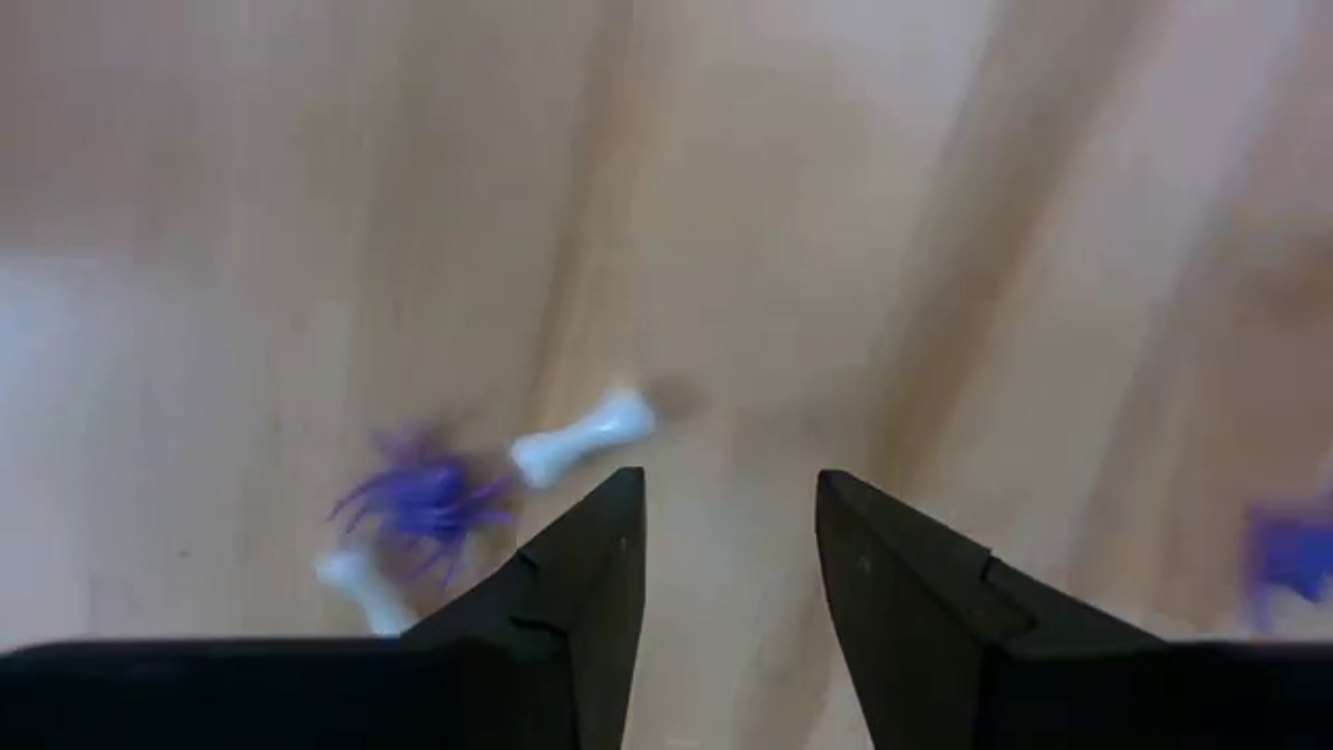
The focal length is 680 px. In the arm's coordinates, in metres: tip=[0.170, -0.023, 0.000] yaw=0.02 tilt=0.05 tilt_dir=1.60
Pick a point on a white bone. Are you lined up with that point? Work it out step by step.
White bone: pixel (584, 434)
Spot straight below the gripper: (729, 466)
Error right in the picture ≈ -0.026 m
Error up in the picture ≈ 0.007 m
Picture right, in the arm's axes = (cos(yaw), sin(yaw)) = (cos(0.02), sin(0.02)) = (1.000, 0.020)
Picture up, in the arm's axes = (-sin(yaw), cos(yaw)) = (-0.020, 1.000)
Move = error right * picture right + error up * picture up = -0.026 * (1.000, 0.020) + 0.007 * (-0.020, 1.000) = (-0.026, 0.006) m
Goal = tip + move = (0.170, -0.023) + (-0.026, 0.006) = (0.144, -0.017) m
Length of the move = sqrt((-0.026)^2 + 0.006^2) = 0.027 m
Lined up (within 0.02 m)? 0.027 >= 0.02, so no
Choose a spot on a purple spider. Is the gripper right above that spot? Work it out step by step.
Purple spider: pixel (421, 498)
Spot straight below the gripper: (729, 466)
Error right in the picture ≈ -0.056 m
Error up in the picture ≈ -0.007 m
Picture right, in the arm's axes = (cos(yaw), sin(yaw)) = (cos(0.02), sin(0.02)) = (1.000, 0.020)
Picture up, in the arm's axes = (-sin(yaw), cos(yaw)) = (-0.020, 1.000)
Move = error right * picture right + error up * picture up = -0.056 * (1.000, 0.020) + (-0.007) * (-0.020, 1.000) = (-0.056, -0.008) m
Goal = tip + move = (0.170, -0.023) + (-0.056, -0.008) = (0.114, -0.031) m
Length of the move = sqrt((-0.056)^2 + (-0.008)^2) = 0.057 m
Lined up (within 0.02 m)? 0.057 >= 0.02, so no
